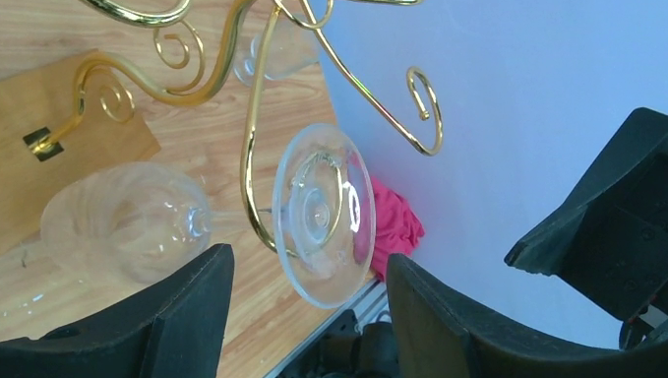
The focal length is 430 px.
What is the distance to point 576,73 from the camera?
0.68m

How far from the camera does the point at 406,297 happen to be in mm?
115

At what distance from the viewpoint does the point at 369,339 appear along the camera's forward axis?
1.871 feet

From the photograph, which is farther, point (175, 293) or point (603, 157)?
point (603, 157)

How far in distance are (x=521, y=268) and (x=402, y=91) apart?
660mm

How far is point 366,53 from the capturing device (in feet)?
2.75

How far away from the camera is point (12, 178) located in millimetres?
334

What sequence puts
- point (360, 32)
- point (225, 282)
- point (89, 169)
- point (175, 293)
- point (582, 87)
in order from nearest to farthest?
point (175, 293), point (225, 282), point (89, 169), point (582, 87), point (360, 32)

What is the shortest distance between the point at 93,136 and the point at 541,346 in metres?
0.43

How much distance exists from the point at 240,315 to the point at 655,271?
437 mm

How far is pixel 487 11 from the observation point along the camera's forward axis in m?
0.72

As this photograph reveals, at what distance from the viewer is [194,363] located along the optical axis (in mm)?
98

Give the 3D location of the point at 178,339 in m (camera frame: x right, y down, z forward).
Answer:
(-0.033, 0.032, 0.086)

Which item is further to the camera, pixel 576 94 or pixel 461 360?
pixel 576 94

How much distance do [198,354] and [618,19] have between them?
2.458ft

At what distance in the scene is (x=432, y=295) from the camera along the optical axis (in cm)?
10.0

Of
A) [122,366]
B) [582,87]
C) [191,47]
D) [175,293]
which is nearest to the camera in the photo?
[122,366]

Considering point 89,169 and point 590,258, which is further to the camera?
point 89,169

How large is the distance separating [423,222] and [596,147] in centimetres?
32.1

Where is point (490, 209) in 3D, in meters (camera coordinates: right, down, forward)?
(0.285, 0.038, 0.793)

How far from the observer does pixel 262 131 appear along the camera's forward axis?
0.64 m

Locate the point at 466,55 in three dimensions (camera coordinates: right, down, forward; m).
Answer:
(0.226, -0.228, 0.749)

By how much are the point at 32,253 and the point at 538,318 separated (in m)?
0.80
